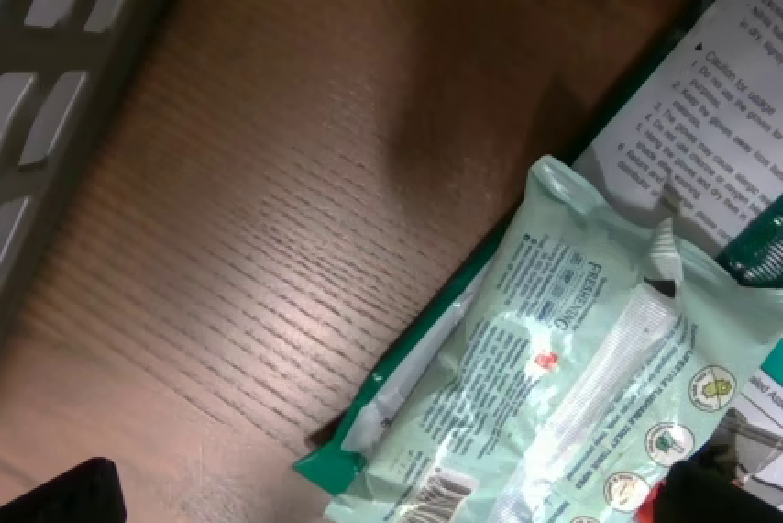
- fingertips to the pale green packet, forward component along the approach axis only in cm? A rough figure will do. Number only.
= 7
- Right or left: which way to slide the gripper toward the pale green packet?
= right
